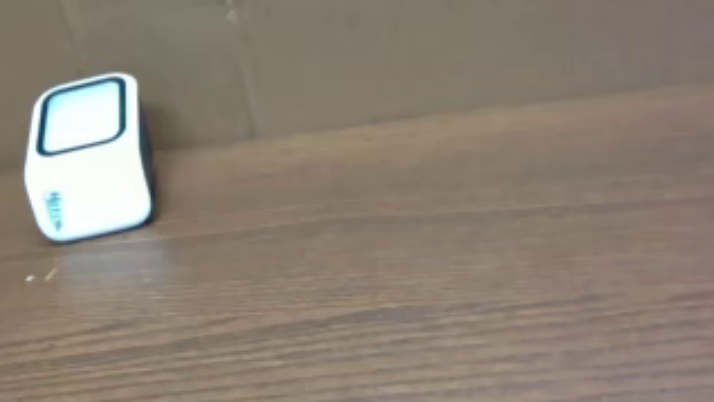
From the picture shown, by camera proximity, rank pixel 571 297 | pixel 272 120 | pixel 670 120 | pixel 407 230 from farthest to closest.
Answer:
pixel 272 120 > pixel 670 120 > pixel 407 230 > pixel 571 297

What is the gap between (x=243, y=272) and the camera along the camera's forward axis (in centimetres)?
45.6

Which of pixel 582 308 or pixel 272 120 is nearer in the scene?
pixel 582 308

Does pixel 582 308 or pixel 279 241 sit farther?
pixel 279 241

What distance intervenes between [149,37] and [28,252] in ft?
0.689

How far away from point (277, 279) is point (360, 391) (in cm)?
11.1

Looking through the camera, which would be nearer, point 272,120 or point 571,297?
point 571,297

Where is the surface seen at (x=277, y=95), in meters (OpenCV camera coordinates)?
(-0.070, -0.090, 0.620)

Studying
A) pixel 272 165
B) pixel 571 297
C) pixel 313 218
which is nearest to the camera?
pixel 571 297

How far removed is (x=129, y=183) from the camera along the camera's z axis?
50.6cm

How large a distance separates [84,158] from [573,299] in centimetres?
33.2

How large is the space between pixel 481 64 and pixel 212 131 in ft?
0.771

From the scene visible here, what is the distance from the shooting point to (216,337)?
40.2 cm

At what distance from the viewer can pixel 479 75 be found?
60.1 centimetres

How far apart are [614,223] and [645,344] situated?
0.337ft

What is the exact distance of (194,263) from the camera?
472mm

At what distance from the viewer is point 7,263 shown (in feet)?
1.672

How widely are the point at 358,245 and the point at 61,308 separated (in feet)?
0.638

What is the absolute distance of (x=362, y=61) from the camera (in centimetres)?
60.1

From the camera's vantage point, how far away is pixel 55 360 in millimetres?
403

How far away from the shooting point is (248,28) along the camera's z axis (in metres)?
0.591

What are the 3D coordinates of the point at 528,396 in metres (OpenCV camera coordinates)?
(0.073, 0.085, 0.340)

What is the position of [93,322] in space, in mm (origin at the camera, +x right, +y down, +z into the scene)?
(-163, 75, 431)
